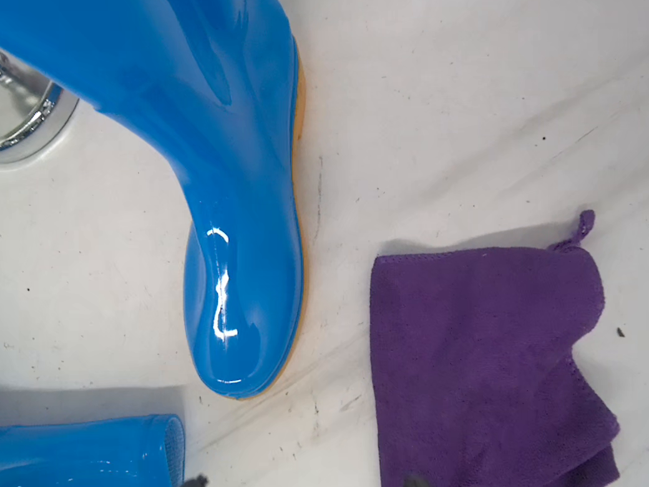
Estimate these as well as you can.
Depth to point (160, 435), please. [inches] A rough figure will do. approx. 10 inches
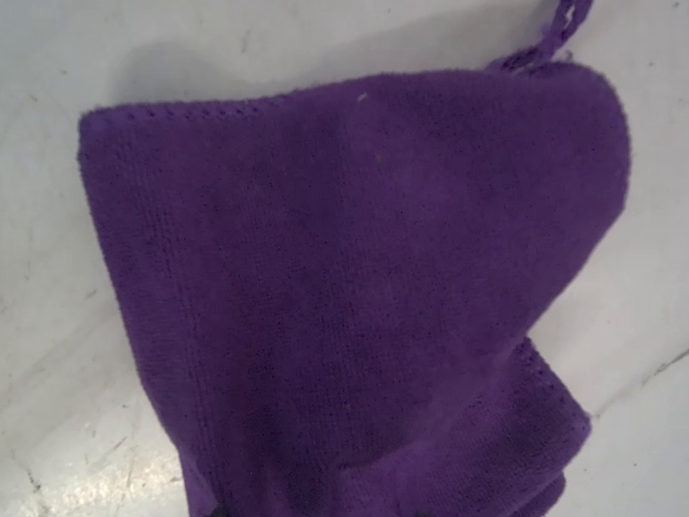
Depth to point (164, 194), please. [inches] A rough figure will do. approx. 3 inches
